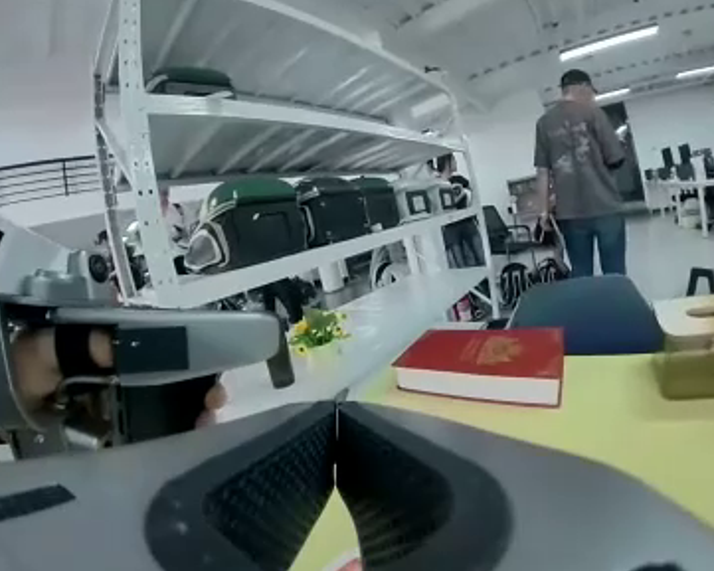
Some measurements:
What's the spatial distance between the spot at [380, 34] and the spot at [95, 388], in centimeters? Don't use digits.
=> Three hundred seven centimetres.
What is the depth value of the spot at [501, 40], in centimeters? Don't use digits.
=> Two hundred seventy-five centimetres.
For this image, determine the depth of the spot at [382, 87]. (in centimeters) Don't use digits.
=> One hundred fifty-eight centimetres.
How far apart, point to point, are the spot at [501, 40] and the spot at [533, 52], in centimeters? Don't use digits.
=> Seventy-seven centimetres.
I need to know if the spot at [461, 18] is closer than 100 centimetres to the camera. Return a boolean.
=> False
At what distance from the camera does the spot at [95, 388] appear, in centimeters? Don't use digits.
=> Twelve centimetres.
